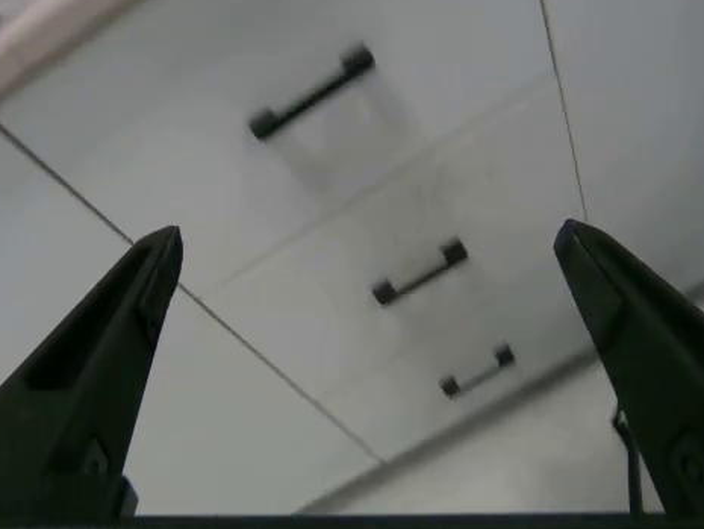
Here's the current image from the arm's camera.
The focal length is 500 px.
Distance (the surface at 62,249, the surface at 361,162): 233 mm
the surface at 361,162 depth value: 395 mm
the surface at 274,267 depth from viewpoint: 427 mm
